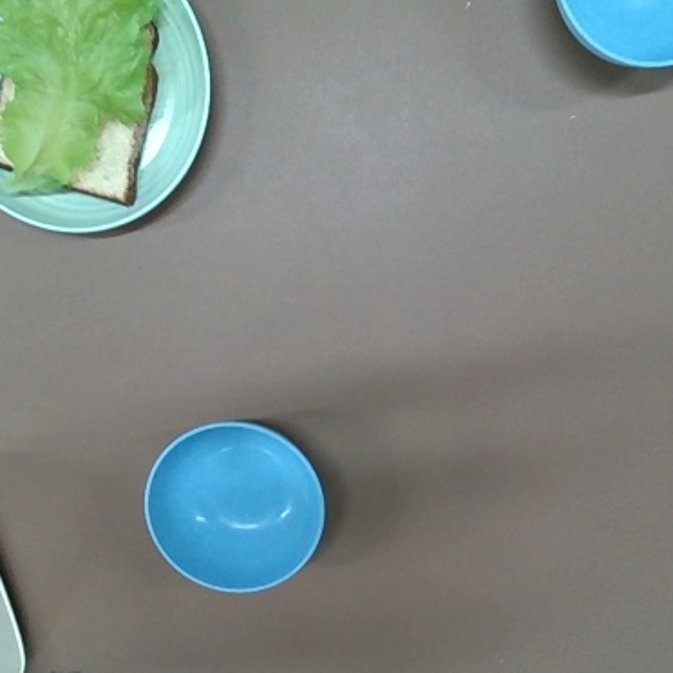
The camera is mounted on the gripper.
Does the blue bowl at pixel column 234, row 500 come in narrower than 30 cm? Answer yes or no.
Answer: Yes.
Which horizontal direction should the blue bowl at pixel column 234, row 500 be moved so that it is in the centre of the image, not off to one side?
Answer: Right.
